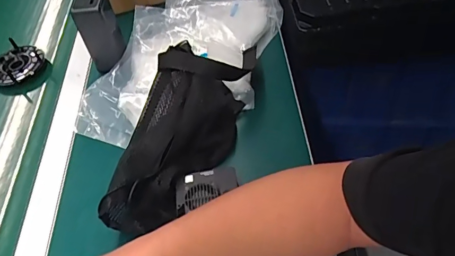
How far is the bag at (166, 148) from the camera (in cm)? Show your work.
Endpoints: (255, 47), (106, 226)
True size ≈ 31.9 cm
Apparent size = √((255 - 106)² + (226 - 47)²) = 233 px
Focal length ≈ 400 px
Distance = focal length · true size / apparent size = 400 · 31.9 / 233 = 54.8 cm
